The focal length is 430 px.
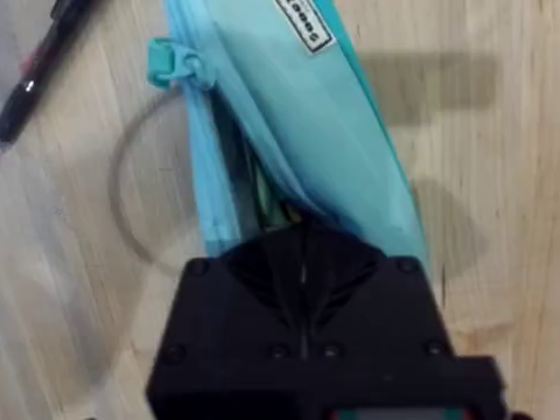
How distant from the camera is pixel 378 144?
0.635 ft

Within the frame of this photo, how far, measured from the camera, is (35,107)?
24.7 cm

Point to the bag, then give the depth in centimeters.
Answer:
(307, 117), 18.5 centimeters

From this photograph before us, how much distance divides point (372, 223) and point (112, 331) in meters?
0.198

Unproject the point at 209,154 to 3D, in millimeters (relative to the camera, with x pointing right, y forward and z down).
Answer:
(-29, 180, -23)

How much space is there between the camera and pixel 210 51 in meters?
0.177

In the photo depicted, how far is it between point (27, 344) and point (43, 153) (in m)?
0.135

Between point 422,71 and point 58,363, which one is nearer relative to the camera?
point 422,71

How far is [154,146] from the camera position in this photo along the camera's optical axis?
25.2 centimetres

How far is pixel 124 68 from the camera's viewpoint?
239 mm

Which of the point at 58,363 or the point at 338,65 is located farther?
the point at 58,363

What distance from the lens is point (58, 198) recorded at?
0.264 meters

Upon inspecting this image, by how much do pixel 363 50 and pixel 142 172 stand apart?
0.145m

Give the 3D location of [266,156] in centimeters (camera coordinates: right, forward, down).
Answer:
(-0.6, 18.6, -2.3)

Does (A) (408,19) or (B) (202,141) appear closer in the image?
(B) (202,141)

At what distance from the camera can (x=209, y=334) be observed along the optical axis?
0.130 meters

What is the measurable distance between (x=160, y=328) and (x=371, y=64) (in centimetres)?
21.4

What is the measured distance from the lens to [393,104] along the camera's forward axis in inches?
9.45
